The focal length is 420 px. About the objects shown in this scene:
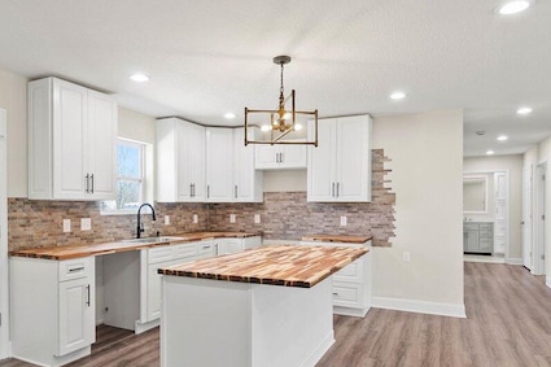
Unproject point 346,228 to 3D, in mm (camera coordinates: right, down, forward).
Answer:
(916, 607, 5697)

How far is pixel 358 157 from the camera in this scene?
5343 millimetres

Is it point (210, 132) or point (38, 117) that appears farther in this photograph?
point (210, 132)

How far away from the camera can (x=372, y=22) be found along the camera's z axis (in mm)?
2758

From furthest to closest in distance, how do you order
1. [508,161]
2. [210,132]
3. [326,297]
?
[508,161] > [210,132] > [326,297]

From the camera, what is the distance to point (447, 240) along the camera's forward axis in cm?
518

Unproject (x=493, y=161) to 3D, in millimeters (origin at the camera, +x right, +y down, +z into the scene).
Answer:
(4745, -454, 10041)

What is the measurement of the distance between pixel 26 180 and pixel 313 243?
3177 millimetres

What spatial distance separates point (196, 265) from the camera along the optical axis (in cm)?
258

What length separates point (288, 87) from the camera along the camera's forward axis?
4.14m

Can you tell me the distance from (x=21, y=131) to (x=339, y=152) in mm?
3552

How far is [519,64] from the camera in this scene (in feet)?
12.0

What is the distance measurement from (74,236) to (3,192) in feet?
2.86

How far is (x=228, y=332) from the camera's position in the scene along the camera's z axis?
7.53ft

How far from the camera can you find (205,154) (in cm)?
581

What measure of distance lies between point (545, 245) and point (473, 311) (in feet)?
11.8

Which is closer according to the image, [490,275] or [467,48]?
[467,48]

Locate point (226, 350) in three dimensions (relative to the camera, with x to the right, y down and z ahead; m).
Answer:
(-0.28, 0.94, 2.30)

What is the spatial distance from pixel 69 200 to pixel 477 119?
4975 mm

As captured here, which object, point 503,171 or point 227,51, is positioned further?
point 503,171

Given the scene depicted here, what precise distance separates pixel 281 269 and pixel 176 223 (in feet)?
11.4

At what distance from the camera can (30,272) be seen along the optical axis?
3.19 m

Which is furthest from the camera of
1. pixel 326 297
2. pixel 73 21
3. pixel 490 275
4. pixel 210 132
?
pixel 490 275
